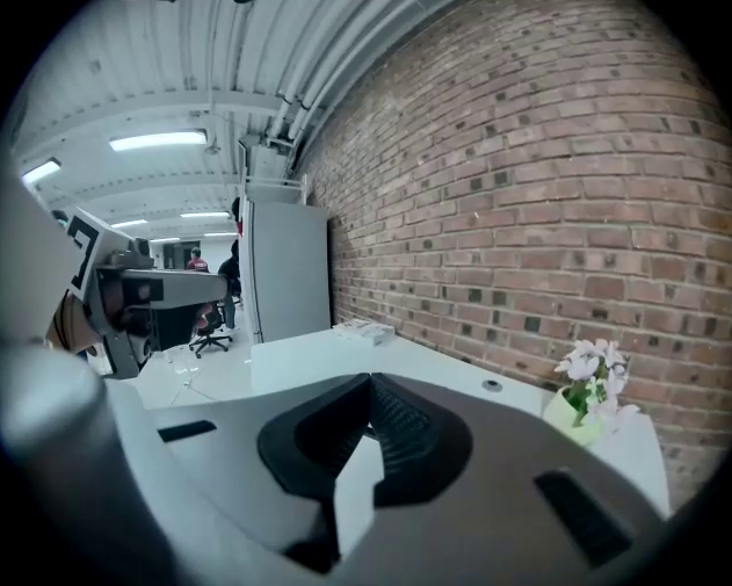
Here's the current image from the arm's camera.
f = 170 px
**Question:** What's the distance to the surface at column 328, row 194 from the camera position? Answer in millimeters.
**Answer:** Approximately 1273 millimeters

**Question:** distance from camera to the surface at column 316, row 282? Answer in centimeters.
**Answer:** Approximately 118.3 centimeters

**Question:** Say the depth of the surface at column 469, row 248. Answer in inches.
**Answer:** Approximately 19.3 inches

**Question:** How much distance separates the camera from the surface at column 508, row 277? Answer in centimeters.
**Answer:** Approximately 40.3 centimeters

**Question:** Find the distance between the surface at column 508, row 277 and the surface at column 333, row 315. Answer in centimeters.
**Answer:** Approximately 120.3 centimeters

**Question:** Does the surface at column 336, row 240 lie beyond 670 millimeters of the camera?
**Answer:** Yes

